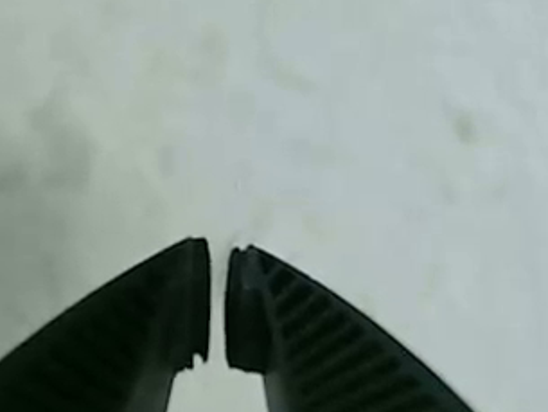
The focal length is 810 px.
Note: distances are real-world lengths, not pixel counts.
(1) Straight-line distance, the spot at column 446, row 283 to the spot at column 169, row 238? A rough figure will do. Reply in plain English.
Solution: A straight line from the spot at column 446, row 283 to the spot at column 169, row 238 would be 74 mm long.
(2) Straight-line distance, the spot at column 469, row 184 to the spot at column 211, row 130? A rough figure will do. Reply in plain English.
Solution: A straight line from the spot at column 469, row 184 to the spot at column 211, row 130 would be 72 mm long.
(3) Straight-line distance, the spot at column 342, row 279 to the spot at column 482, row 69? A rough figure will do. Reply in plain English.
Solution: A straight line from the spot at column 342, row 279 to the spot at column 482, row 69 would be 70 mm long.
